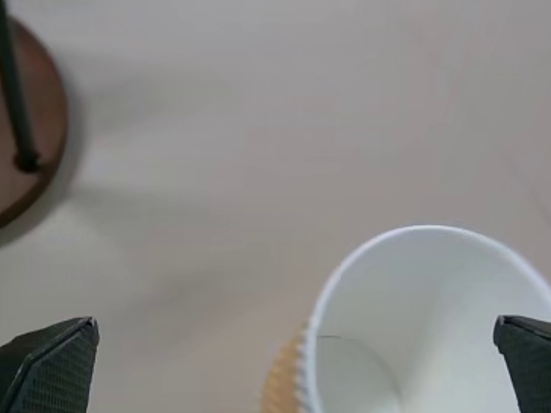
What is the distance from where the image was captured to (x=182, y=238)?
22.5 centimetres

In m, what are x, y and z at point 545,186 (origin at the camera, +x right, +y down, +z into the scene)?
(0.128, -0.009, 0.293)

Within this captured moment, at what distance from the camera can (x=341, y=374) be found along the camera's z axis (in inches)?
8.46

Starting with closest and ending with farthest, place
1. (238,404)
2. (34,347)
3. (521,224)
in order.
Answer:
(34,347), (238,404), (521,224)

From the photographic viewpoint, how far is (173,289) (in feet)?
0.707

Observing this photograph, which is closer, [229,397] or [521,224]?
[229,397]

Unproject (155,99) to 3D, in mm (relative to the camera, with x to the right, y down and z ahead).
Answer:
(-49, -43, 245)

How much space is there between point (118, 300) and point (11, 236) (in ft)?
0.145

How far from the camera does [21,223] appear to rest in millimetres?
209

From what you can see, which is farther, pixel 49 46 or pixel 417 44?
pixel 417 44

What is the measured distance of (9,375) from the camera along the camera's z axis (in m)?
0.069

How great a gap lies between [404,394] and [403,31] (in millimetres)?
181

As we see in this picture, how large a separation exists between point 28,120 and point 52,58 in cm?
5.5

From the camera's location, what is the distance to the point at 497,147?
294 mm

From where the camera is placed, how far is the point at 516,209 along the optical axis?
282 mm

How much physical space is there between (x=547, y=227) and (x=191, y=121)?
17.0 centimetres

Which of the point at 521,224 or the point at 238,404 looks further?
the point at 521,224

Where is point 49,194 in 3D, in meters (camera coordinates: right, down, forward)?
(-0.083, -0.004, 0.216)

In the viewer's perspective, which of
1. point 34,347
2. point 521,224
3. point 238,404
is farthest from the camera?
point 521,224

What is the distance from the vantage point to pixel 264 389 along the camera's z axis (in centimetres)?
20.6

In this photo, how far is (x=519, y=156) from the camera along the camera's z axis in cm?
29.6

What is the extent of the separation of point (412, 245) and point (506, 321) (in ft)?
0.183

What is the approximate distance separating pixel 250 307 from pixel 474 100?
159mm
